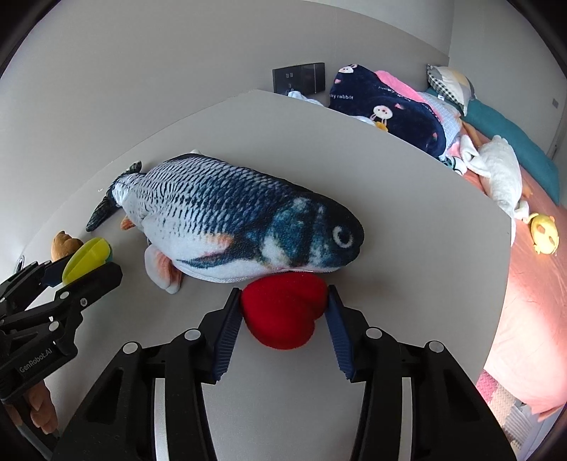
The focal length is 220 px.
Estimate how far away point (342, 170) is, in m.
0.20
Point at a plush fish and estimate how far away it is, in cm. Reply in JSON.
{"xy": [227, 227], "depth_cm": 10.9}
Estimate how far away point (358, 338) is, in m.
0.07
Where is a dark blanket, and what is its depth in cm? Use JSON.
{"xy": [386, 106], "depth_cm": 36.1}
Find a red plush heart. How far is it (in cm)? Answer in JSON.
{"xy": [284, 316], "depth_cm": 9.4}
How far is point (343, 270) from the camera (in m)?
0.14
